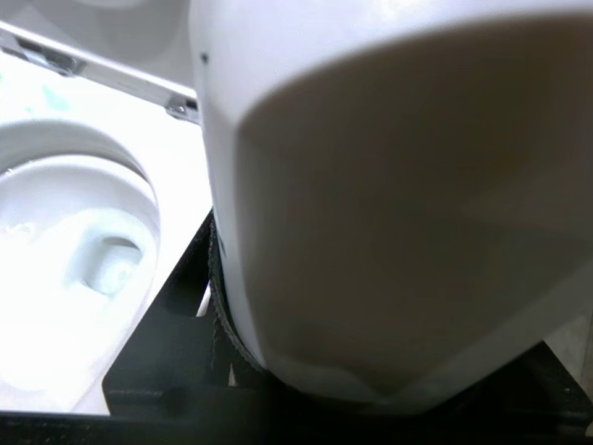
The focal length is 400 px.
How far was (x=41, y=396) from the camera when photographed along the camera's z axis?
0.417 metres

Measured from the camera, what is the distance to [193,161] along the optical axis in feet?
1.330

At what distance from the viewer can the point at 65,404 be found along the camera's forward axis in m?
0.425

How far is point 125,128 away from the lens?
0.401 meters
